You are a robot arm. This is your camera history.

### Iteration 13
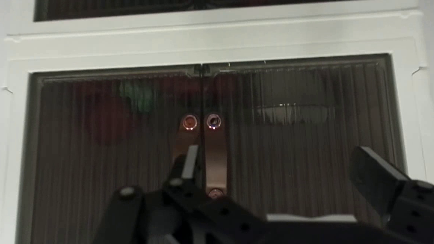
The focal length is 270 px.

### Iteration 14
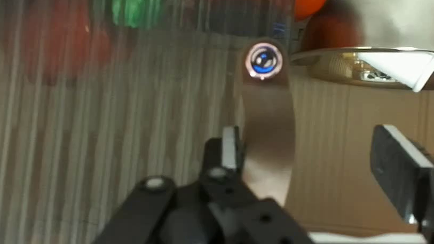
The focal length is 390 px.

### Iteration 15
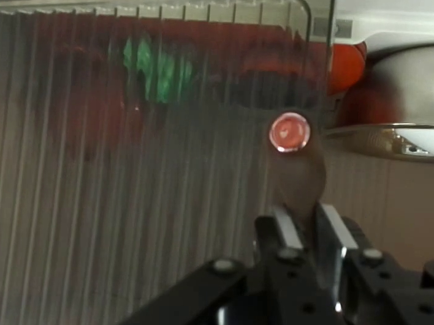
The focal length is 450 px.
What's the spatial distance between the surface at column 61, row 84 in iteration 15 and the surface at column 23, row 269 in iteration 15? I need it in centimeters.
Roughly 10.2 cm

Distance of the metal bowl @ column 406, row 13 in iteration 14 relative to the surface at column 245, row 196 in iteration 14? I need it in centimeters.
Roughly 22.8 cm

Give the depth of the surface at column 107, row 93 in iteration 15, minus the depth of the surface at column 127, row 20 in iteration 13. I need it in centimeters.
-6.7 cm

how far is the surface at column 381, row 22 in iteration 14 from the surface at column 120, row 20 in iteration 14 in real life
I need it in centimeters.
Roughly 19.1 cm

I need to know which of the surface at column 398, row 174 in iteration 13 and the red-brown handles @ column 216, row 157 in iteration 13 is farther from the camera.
The red-brown handles @ column 216, row 157 in iteration 13

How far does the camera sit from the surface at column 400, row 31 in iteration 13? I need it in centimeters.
Roughly 27.8 cm

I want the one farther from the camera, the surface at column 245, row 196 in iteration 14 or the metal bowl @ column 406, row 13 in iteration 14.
The metal bowl @ column 406, row 13 in iteration 14

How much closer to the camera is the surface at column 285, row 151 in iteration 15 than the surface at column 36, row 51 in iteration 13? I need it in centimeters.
14.3 cm

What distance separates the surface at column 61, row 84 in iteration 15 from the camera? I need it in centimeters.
Roughly 24.6 cm

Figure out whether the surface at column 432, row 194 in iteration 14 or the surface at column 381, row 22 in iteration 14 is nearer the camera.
The surface at column 432, row 194 in iteration 14

